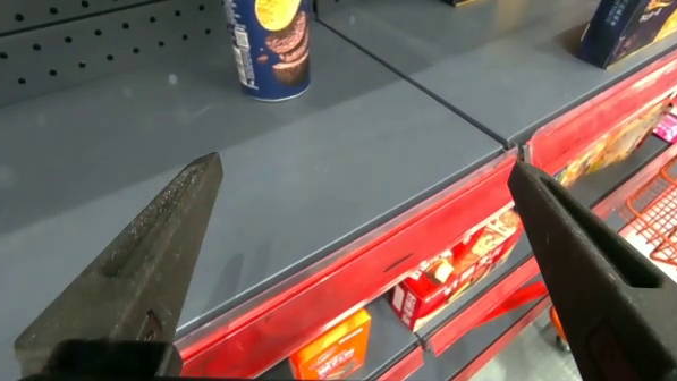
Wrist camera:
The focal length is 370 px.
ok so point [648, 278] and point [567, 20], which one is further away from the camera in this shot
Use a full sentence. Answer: Between point [648, 278] and point [567, 20], the more distant from the lens is point [567, 20].
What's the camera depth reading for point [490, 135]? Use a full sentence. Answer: Point [490, 135] sits 10.9 inches from the camera.
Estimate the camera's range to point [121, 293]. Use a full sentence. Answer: From the look of it, point [121, 293] is 2.9 inches from the camera.
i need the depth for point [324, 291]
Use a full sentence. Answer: From where the picture was taken, point [324, 291] is about 8.5 inches away.
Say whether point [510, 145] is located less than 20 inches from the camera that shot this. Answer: Yes.
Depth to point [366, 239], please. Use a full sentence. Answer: From the look of it, point [366, 239] is 8.7 inches from the camera.
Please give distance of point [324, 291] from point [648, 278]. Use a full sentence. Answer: Measured point to point, point [324, 291] and point [648, 278] are 6.3 inches apart.
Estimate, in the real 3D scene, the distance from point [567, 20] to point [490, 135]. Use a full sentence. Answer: The distance separating point [567, 20] and point [490, 135] is roughly 10.0 inches.
